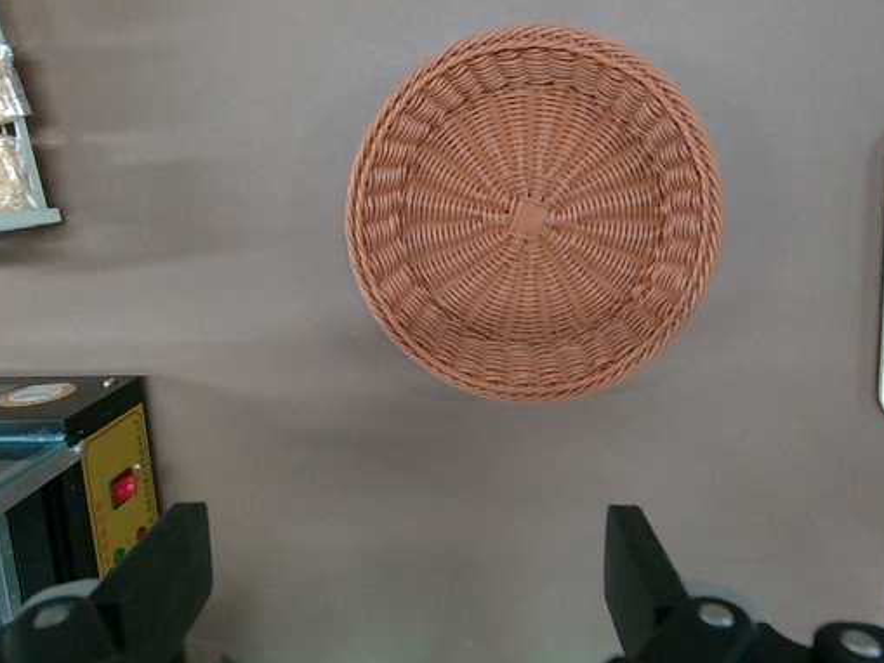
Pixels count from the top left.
<question>For alignment with the reddish-brown wicker basket at [534, 203], what lateral step should the arm take? Answer in mm. Number only. Positive means left.</question>
<answer>-74</answer>
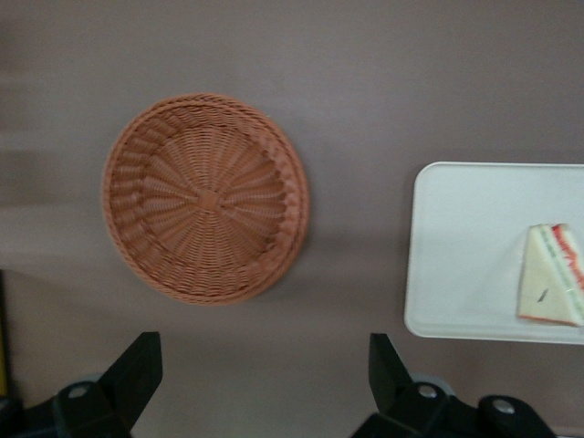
<question>For alignment with the reddish-brown wicker basket at [205, 191], what lateral step should the arm take? Answer in mm. Number only. Count left as positive.</question>
<answer>+117</answer>
